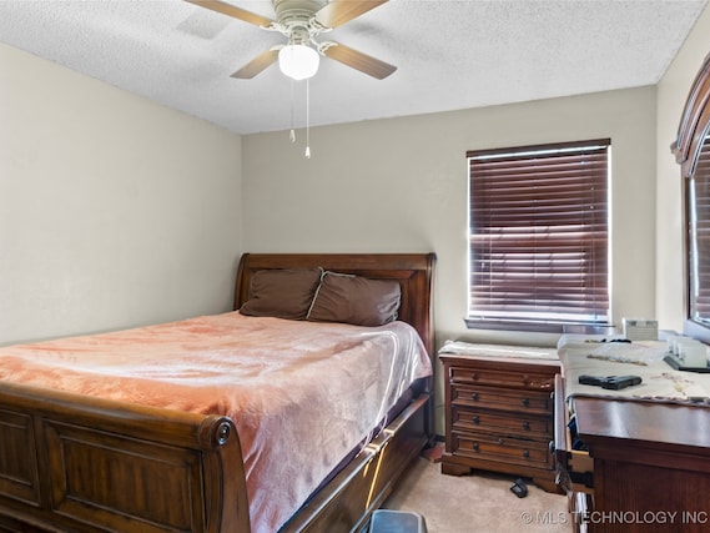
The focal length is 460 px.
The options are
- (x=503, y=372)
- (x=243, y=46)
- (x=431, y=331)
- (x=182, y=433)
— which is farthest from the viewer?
(x=431, y=331)

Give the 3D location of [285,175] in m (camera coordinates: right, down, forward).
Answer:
(-0.58, -0.76, 3.79)

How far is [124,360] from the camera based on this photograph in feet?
6.26

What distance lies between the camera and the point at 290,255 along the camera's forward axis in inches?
146

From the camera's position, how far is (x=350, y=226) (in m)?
3.56

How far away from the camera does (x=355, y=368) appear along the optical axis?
2051mm

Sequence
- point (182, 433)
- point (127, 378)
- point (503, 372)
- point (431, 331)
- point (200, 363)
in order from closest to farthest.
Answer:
point (182, 433) < point (127, 378) < point (200, 363) < point (503, 372) < point (431, 331)

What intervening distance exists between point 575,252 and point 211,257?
2.65 meters

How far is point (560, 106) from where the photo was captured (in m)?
2.99

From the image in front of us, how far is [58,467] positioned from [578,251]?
2912mm

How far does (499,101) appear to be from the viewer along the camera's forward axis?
10.1 ft

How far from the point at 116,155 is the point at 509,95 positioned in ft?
8.32

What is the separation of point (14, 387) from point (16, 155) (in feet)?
4.62

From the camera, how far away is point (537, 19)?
206 centimetres

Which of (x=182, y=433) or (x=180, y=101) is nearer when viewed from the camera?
(x=182, y=433)

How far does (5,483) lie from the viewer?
1541mm

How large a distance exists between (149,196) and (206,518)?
95.4 inches

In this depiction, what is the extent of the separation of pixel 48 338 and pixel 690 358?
2.89 m

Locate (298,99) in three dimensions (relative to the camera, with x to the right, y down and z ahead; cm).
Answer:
(-38, -112, 307)

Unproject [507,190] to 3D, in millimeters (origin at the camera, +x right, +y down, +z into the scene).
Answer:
(1036, -519, 3128)

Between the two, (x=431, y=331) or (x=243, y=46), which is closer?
(x=243, y=46)

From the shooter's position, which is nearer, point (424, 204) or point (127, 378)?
point (127, 378)

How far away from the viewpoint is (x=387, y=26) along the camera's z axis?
6.96ft
